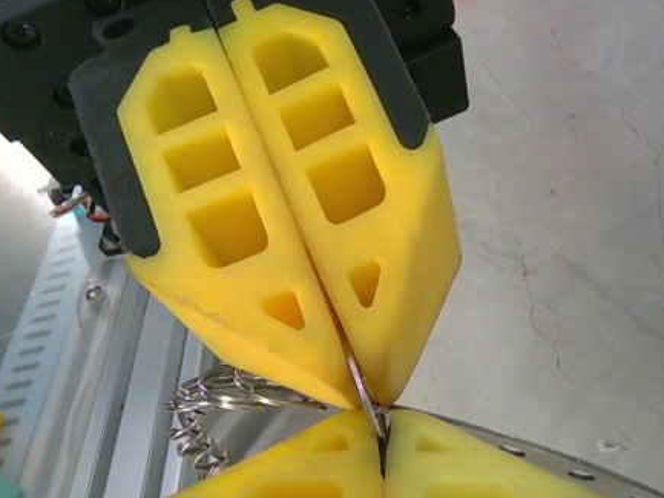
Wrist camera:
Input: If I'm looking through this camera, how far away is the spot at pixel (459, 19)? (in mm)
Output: 442 millimeters
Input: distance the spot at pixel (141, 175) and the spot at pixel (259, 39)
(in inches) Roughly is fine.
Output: 1 inch
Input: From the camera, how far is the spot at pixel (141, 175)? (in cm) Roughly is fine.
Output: 10 centimeters
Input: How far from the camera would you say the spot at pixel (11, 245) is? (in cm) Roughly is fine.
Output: 43 centimeters
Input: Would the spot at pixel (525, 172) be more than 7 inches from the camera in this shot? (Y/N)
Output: Y
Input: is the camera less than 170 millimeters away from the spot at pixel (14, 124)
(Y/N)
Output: Y
